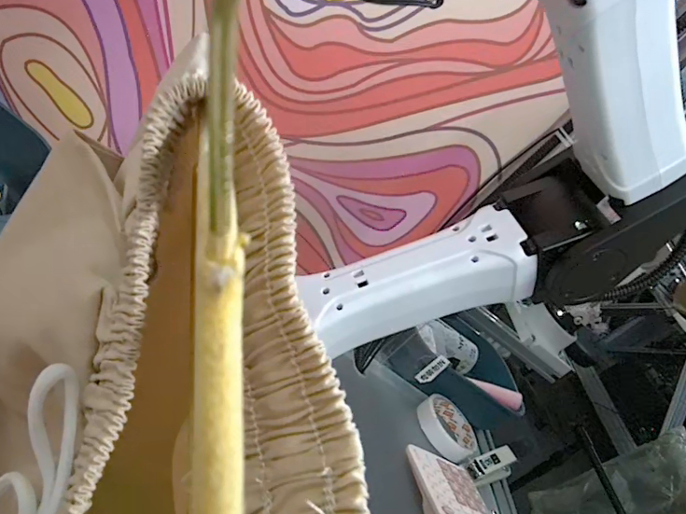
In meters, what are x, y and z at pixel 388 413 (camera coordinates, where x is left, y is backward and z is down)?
(-0.052, -0.847, 0.196)

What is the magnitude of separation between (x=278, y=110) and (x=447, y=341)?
46.3cm

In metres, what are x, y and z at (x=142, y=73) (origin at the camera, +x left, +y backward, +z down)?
(0.230, -0.694, -0.194)

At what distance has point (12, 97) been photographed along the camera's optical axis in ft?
2.254

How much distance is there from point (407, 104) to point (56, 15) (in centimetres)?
39.9

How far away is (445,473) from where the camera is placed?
819mm

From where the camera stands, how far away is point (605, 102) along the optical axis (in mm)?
444

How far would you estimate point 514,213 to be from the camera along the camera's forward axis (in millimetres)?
555

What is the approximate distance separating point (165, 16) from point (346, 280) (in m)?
0.357

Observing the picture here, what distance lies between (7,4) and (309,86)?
339 millimetres

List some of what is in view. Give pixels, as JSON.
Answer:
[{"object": "yellow hanger", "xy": [217, 446]}]

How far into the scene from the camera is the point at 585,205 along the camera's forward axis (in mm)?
527

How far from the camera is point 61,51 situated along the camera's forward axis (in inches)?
26.34

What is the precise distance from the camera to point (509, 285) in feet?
1.754

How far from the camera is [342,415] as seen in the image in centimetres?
10.9
